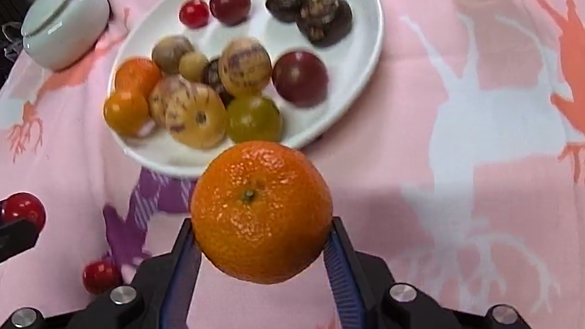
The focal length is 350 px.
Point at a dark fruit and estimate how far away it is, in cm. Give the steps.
Location: (299, 73)
Edges: (272, 78), (328, 78)
Size in pixels = 328 − 272 = 56 px
Real size ≈ 3.9 cm
Distance from the camera = focal length × real size / size in pixels = 350 × 3.9 / 56 = 24.4 cm
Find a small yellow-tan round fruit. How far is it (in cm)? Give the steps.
Location: (245, 65)
Edges: (241, 38), (249, 94)
Size in pixels = √((249 − 241)² + (94 − 38)²) = 57 px
Real size ≈ 3.9 cm
Distance from the camera = focal length × real size / size in pixels = 350 × 3.9 / 57 = 23.9 cm
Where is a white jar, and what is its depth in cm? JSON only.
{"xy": [67, 18], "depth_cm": 38.2}
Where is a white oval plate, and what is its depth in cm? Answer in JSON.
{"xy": [350, 62], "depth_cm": 26.1}
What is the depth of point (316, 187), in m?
0.107
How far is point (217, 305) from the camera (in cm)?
21.4
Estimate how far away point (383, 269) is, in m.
0.089
